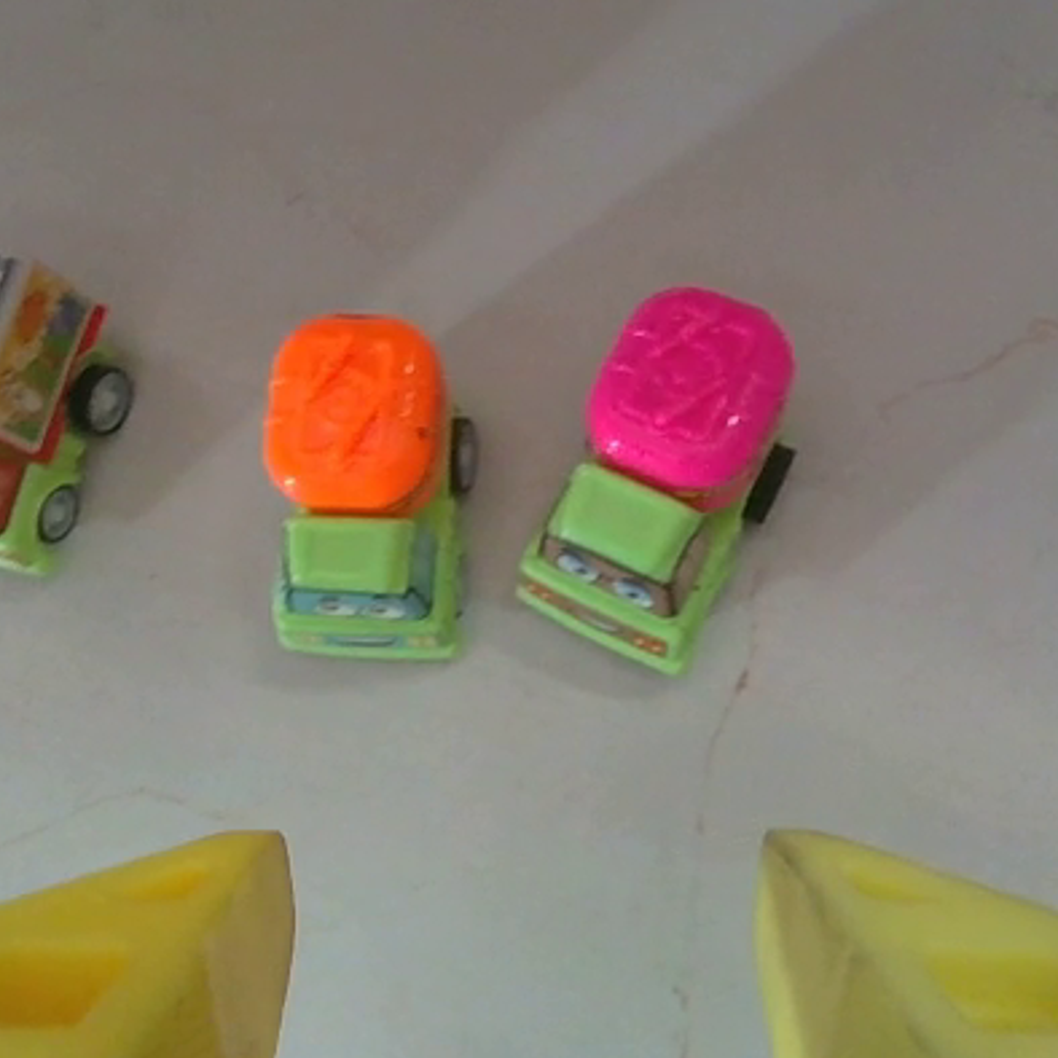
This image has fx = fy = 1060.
Write the position of the pink-topped truck relative to the camera as x, y, z, in inches, using the axes x forward, y left, z up.
(5.7, -0.7, -0.3)
Give three numbers, x, y, z, in inches: the position of the orange-topped toy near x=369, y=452 relative to the camera, with axes x forward, y left, z up.
(5.9, 0.8, 0.3)
